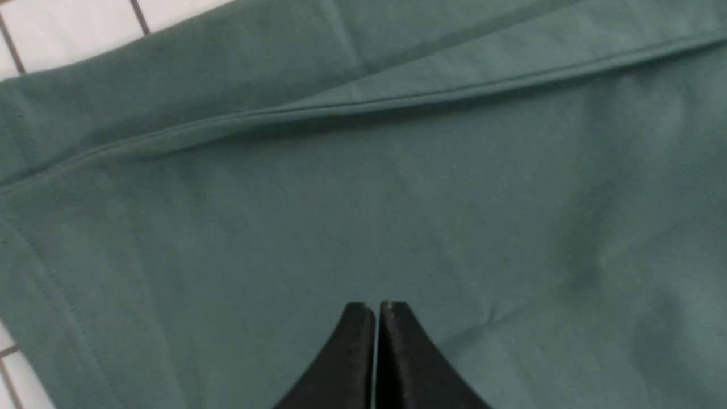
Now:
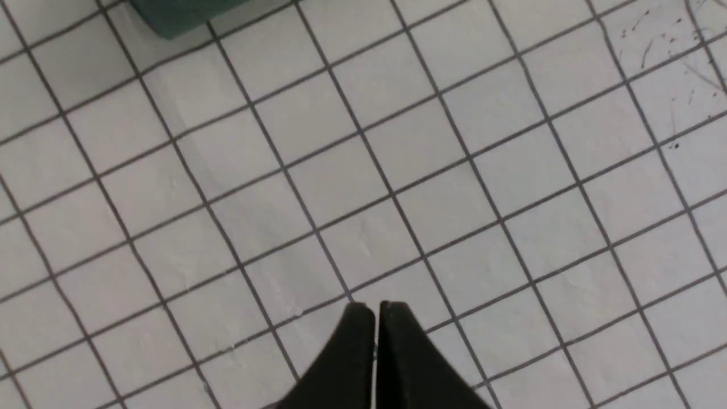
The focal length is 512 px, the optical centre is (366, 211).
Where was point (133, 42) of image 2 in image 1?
out of view
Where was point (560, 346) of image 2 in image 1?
out of view
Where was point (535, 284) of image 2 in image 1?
out of view
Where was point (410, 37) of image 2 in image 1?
out of view
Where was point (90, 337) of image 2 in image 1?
out of view
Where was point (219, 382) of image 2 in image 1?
out of view
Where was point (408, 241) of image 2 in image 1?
out of view
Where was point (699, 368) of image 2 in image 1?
out of view
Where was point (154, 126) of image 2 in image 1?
out of view
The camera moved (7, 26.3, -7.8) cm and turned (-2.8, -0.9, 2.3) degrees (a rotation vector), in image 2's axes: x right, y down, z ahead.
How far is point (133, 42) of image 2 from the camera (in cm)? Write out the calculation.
Match in image 1: out of view, so can't triangulate
Depth ≈ 28.6 cm
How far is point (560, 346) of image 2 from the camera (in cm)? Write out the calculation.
Match in image 1: out of view, so can't triangulate
Depth ≈ 29.3 cm
